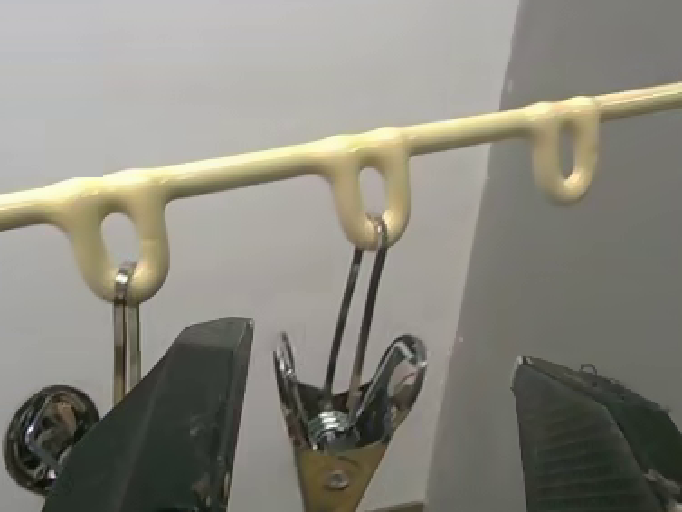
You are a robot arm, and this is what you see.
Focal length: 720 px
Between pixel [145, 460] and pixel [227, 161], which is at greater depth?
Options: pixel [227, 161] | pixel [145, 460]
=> pixel [227, 161]
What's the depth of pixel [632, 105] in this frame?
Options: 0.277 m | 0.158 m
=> 0.158 m
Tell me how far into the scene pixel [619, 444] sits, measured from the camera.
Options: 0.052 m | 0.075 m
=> 0.075 m
